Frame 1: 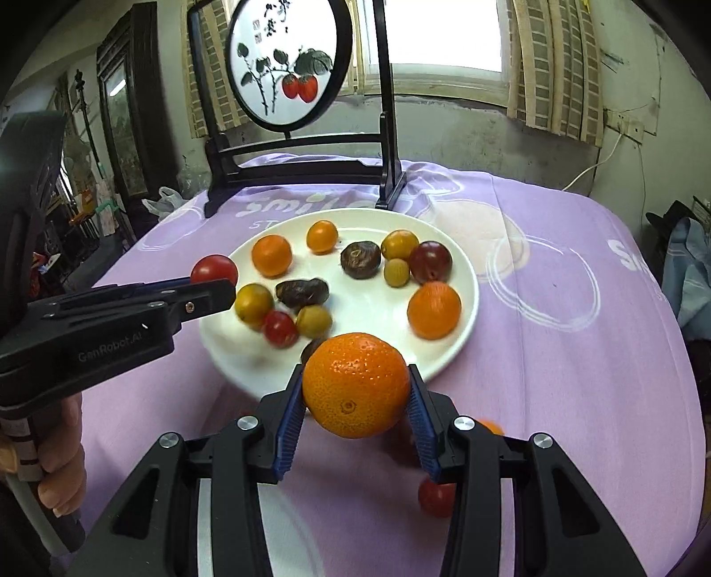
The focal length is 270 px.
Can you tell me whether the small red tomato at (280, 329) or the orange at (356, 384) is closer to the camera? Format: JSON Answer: {"result": "orange"}
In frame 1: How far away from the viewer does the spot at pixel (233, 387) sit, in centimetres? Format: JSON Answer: {"result_cm": 20.5}
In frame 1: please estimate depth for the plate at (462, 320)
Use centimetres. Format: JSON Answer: {"result_cm": 19.8}
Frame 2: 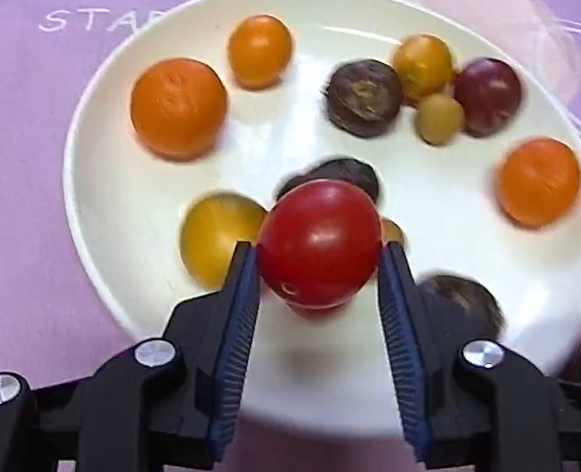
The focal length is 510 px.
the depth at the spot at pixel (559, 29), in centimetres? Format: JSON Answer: {"result_cm": 33.6}
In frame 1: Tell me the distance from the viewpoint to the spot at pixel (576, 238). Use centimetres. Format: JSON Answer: {"result_cm": 28.6}
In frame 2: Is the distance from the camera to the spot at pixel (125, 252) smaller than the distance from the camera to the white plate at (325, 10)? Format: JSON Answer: {"result": true}
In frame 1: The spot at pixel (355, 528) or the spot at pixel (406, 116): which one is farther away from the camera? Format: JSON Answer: {"result": "spot at pixel (406, 116)"}
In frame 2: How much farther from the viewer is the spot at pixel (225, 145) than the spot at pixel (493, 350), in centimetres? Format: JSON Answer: {"result_cm": 16.5}
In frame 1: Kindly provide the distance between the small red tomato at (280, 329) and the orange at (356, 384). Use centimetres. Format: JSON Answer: {"result_cm": 13.4}
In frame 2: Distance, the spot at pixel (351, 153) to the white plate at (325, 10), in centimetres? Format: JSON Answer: {"result_cm": 9.9}
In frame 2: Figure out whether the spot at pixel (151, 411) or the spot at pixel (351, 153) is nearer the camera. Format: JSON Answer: {"result": "spot at pixel (151, 411)"}
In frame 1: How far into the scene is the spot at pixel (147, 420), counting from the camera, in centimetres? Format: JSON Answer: {"result_cm": 18.0}
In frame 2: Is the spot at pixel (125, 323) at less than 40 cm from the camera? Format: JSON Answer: {"result": true}
